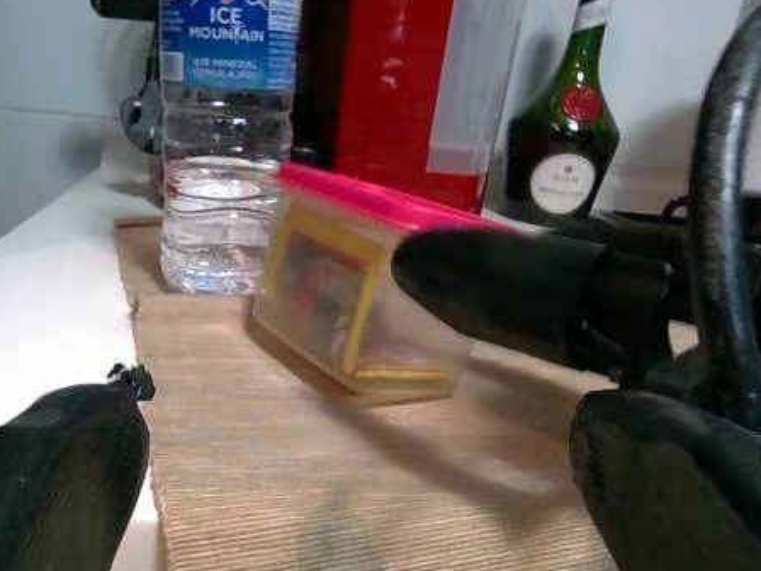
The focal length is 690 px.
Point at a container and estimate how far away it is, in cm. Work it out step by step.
Position in the image: (332, 301)
Opposite edges: (349, 388), (389, 188)
Apparent size = sqrt((389 - 349)^2 + (388 - 188)^2) = 204 px
True size ≈ 7.0 cm
Depth = focal length * true size / apparent size = 690 * 7.0 / 204 = 23.7 cm
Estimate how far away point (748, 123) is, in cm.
9.6
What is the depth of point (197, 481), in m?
0.188
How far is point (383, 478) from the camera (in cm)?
19.8
